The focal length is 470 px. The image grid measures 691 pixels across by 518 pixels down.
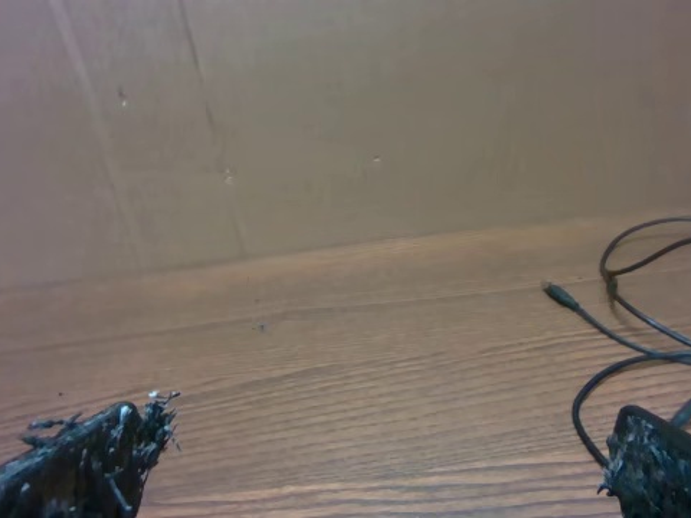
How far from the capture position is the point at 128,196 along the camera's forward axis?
0.634m

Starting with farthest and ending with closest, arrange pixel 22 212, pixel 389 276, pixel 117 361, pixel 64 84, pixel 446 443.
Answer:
pixel 22 212, pixel 64 84, pixel 389 276, pixel 117 361, pixel 446 443

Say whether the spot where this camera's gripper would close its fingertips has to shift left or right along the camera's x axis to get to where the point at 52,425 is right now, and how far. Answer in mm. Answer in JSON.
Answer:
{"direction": "left", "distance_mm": 250}

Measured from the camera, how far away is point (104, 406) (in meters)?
0.417

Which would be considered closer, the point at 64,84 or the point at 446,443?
the point at 446,443

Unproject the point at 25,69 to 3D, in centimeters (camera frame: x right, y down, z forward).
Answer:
(-37.3, -22.2, 57.6)

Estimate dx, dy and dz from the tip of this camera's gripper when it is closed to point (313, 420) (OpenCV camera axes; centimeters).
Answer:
(-3.2, 8.8, 26.2)

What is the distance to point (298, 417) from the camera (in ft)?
1.190

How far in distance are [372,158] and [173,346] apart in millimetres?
320

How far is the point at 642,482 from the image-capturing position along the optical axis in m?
0.079

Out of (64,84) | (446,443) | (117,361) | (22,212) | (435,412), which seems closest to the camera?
(446,443)

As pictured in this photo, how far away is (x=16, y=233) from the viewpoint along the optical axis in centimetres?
66.3

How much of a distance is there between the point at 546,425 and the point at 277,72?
1.554ft

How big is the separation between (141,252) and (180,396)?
1.032 feet

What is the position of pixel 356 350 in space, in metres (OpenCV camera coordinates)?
(0.011, 0.083, 0.427)

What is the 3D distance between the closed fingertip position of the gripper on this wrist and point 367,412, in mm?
272

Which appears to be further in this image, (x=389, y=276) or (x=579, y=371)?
(x=389, y=276)

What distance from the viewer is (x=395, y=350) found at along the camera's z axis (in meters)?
0.417

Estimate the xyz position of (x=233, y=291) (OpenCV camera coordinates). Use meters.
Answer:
(-0.132, 0.039, 0.576)

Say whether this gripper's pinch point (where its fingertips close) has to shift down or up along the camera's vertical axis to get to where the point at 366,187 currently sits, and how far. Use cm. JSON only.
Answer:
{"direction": "up", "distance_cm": 12.8}

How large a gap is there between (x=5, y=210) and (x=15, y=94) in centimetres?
15.7

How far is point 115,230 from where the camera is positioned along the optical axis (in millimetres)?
654

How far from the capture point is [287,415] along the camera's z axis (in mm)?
368

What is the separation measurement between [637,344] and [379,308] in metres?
0.239

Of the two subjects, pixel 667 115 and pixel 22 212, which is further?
pixel 22 212

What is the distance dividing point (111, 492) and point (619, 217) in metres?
0.651

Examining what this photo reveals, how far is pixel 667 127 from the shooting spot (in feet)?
1.834
